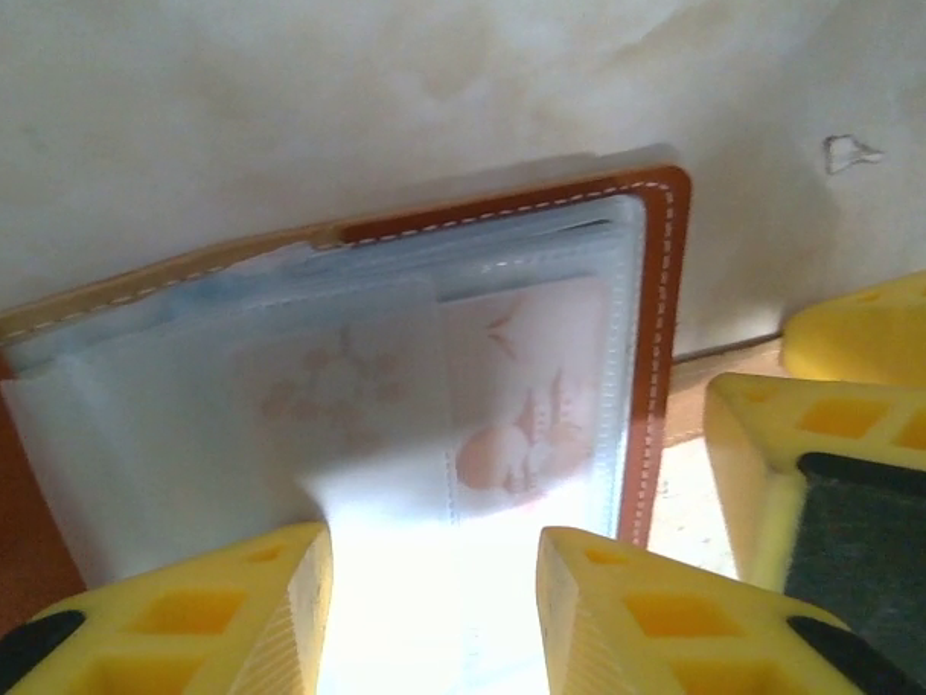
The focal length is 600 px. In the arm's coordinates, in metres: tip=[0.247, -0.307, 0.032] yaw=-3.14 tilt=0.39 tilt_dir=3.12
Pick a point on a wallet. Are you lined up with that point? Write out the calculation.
Wallet: pixel (436, 381)
Spot straight below the gripper: (410, 508)
Gap right in the picture ≈ 0.005 m
Gap up in the picture ≈ 0.024 m
Picture right, in the arm's axes = (cos(yaw), sin(yaw)) = (cos(-3.14), sin(-3.14)) = (-1.000, -0.002)
Picture up, in the arm's axes = (-sin(yaw), cos(yaw)) = (0.002, -1.000)
Move = gap right × picture right + gap up × picture up = 0.005 × (-1.000, -0.002) + 0.024 × (0.002, -1.000) = (-0.005, -0.024) m
Target = tip + move = (0.247, -0.307) + (-0.005, -0.024) = (0.242, -0.331) m
Distance to move = √((-0.005)² + (-0.024)²) = 0.025 m
Lined up (within 0.02 m)? 0.025 ≥ 0.02, so no
